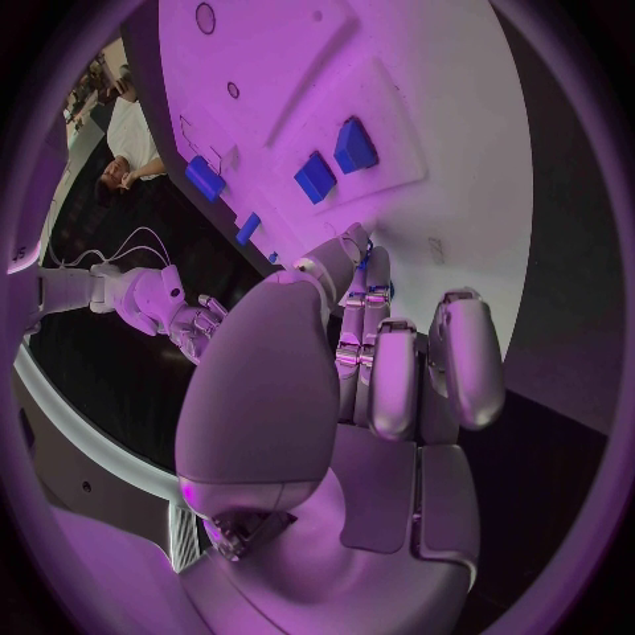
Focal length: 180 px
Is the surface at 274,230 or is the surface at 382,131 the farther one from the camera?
The surface at 274,230.
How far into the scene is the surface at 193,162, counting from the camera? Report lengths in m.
0.183 m.
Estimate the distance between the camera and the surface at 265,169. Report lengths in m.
Roughly 0.153 m.
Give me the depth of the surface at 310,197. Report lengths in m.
It's about 0.110 m away.
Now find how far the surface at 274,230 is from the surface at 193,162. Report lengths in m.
Best guess: 0.153 m.
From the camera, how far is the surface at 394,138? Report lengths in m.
I'd estimate 0.065 m.
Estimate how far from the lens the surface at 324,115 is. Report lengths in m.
Close to 0.074 m.
